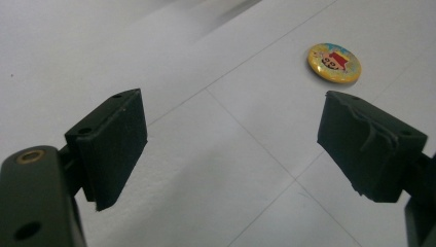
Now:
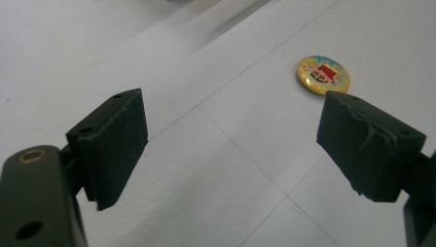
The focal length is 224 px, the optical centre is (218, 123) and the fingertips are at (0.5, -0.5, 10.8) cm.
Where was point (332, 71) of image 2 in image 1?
[343, 59]
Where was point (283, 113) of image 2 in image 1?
[292, 99]
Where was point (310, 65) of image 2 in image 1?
[321, 52]
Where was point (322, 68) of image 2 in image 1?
[333, 55]
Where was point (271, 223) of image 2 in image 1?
[279, 206]
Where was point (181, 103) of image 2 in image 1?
[189, 85]
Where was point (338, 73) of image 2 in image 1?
[349, 61]
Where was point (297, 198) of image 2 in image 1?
[305, 182]
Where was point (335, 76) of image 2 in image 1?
[346, 64]
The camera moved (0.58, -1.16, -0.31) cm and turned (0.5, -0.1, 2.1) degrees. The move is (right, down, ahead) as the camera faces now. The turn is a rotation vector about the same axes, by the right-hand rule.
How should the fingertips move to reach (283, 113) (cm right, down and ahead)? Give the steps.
Match in image 1: (292, 99)
Lens distortion: small
With the camera's turn undone = (292, 99) rotated by (-0.5, 0.1, -2.1) degrees = (291, 98)
Shift in y = 98 - 113 = -15 px
Pixels from centre = 98 - 123 = -25 px
Depth = (focal length · move down - pixels from centre · move ahead) / shift = (224 · (-1.16) - (-25) · (-0.31)) / (-15) = (-259.84 - 7.75) / (-15) = -267.59 / (-15) = 17.8 cm
Right of the camera = (x - centre x) · depth / focal length = (283 - 218) · 17.8 / 224 = 5.2 cm
Down from the camera = (y - centre y) · depth / focal length = (113 - 123) · 17.8 / 224 = -0.8 cm
From the fingertips = (right, down, depth) - fingertips = (5.2, -0.8, 17.8) - (0.5, -0.5, 10.8) = (4.7, -0.3, 7.0) cm
Between the fingers? no
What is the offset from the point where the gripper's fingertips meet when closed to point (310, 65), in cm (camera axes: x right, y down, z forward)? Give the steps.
Match in image 1: (321, 52)
Lens distortion: small
With the camera's turn undone = (321, 52) rotated by (-0.5, 0.1, -2.1) degrees = (319, 50)
Shift in y = 50 - 65 = -15 px
Pixels from centre = 50 - 123 = -73 px
Depth = (focal length · move down - pixels from centre · move ahead) / shift = (224 · (-1.16) - (-73) · (-0.31)) / (-15) = (-259.84 - 22.63) / (-15) = -282.47 / (-15) = 18.8 cm
Right of the camera = (x - centre x) · depth / focal length = (310 - 218) · 18.8 / 224 = 7.7 cm
Down from the camera = (y - centre y) · depth / focal length = (65 - 123) · 18.8 / 224 = -4.9 cm
From the fingertips = (right, down, depth) - fingertips = (7.7, -4.9, 18.8) - (0.5, -0.5, 10.8) = (7.2, -4.4, 8.0) cm
Between the fingers? no
